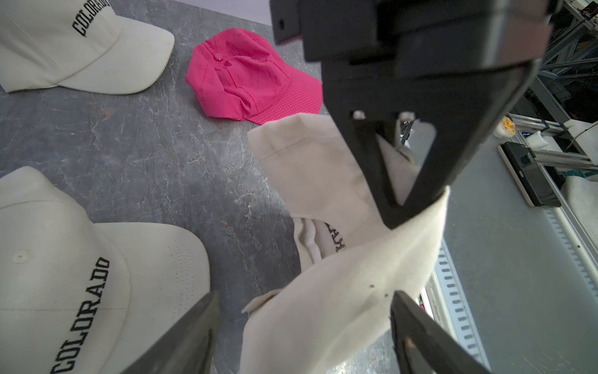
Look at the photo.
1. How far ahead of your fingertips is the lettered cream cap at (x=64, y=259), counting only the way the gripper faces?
Around 6 centimeters
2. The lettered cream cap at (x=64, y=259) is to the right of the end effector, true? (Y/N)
N
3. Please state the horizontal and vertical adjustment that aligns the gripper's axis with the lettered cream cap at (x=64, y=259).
18 centimeters to the left, 3 centimeters down
